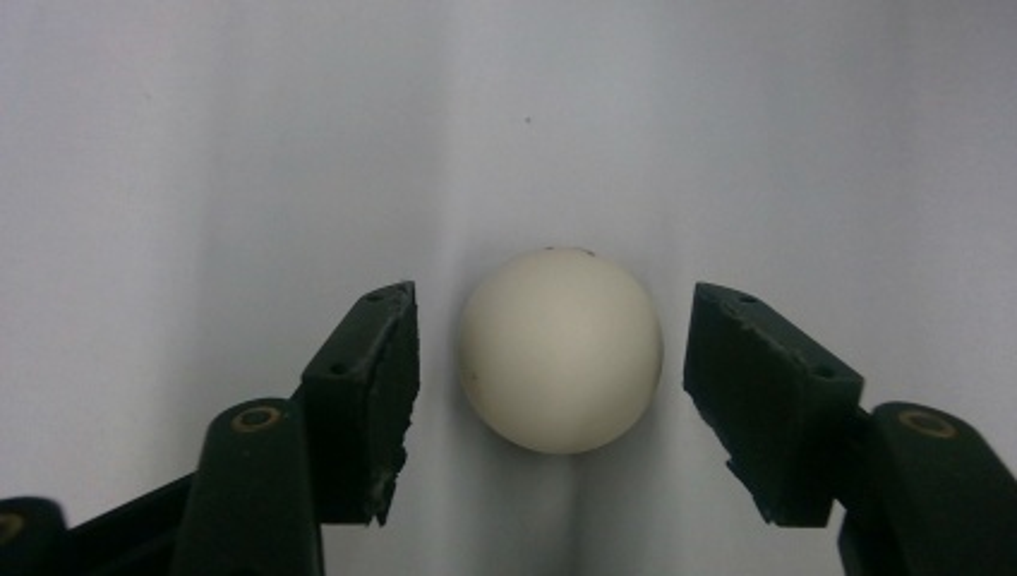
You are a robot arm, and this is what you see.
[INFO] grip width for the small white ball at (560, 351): 1.4 inches
